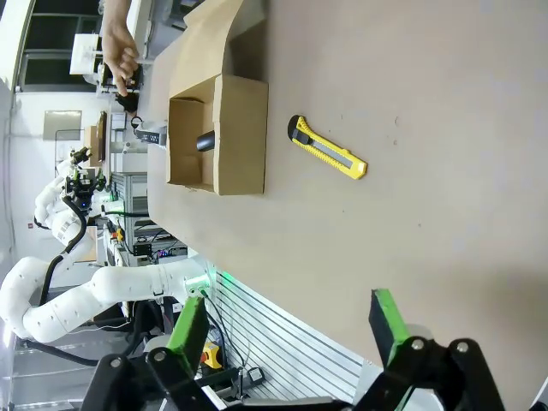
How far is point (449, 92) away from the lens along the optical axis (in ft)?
0.821

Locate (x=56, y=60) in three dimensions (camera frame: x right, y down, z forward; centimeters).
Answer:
(-398.9, -275.1, 415.8)

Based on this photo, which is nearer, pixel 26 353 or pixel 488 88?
pixel 488 88

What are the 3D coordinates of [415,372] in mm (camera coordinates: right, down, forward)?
(44, 50, 80)

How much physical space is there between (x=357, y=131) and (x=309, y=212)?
0.131 meters

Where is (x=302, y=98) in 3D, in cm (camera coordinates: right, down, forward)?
(3.9, -15.8, 41.3)

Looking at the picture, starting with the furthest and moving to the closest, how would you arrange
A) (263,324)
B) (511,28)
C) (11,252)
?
(11,252)
(263,324)
(511,28)

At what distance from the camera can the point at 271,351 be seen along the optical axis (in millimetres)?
770

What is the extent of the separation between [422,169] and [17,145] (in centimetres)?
623.6

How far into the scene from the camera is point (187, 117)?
0.636m

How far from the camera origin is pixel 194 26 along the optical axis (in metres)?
0.557

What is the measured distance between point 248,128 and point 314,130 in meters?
0.114

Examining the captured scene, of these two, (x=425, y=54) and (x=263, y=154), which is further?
(x=263, y=154)

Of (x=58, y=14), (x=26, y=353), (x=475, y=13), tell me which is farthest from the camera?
(x=58, y=14)

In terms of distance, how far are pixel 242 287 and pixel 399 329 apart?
2.575 ft

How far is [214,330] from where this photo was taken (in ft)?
3.340

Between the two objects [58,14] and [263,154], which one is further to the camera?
[58,14]

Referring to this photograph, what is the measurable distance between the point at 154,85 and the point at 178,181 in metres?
0.554

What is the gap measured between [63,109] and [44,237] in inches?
96.28

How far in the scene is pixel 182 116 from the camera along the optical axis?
0.627 meters

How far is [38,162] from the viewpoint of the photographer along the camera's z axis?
4.450 meters

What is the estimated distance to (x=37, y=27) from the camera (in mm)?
3673

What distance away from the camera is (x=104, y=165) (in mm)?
2157
